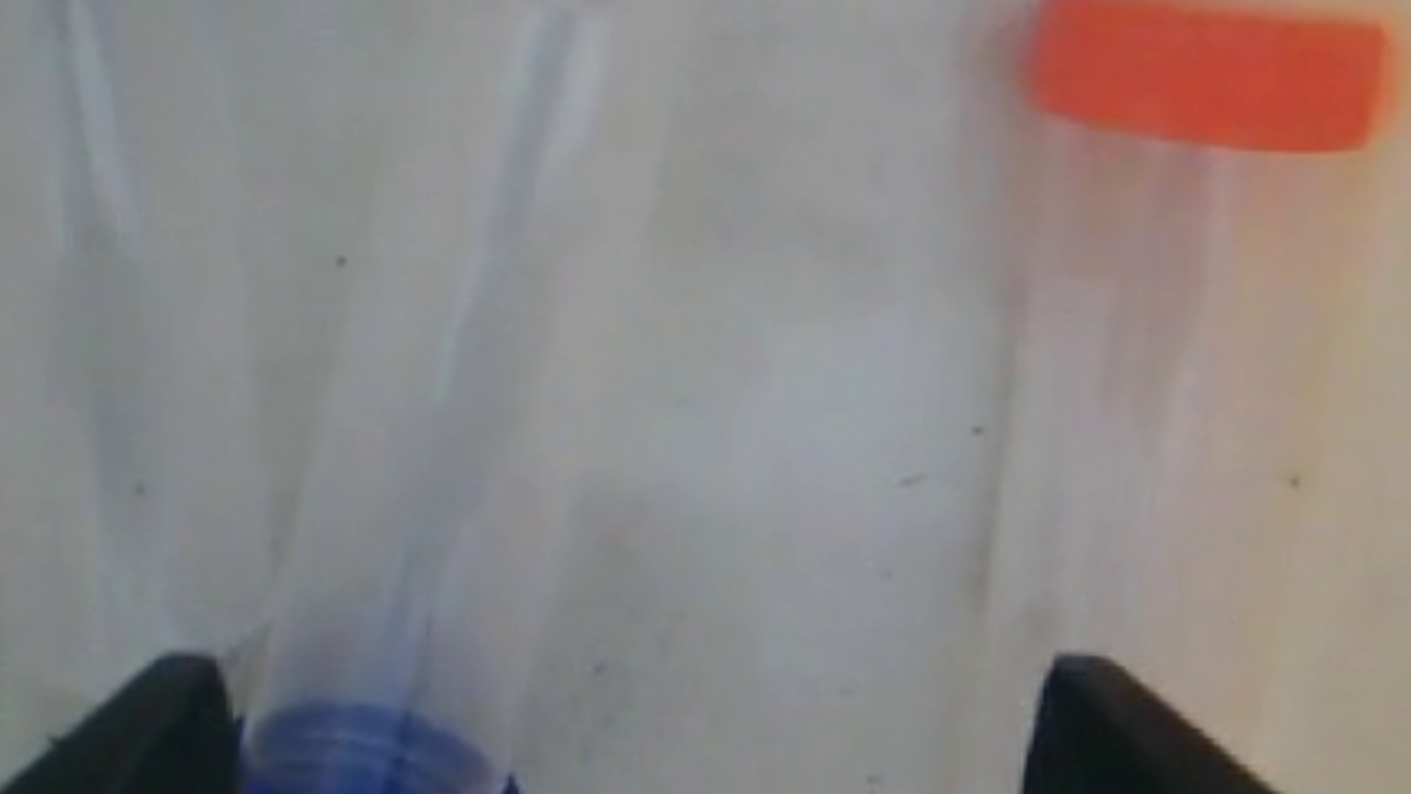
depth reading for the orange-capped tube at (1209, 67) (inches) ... 6
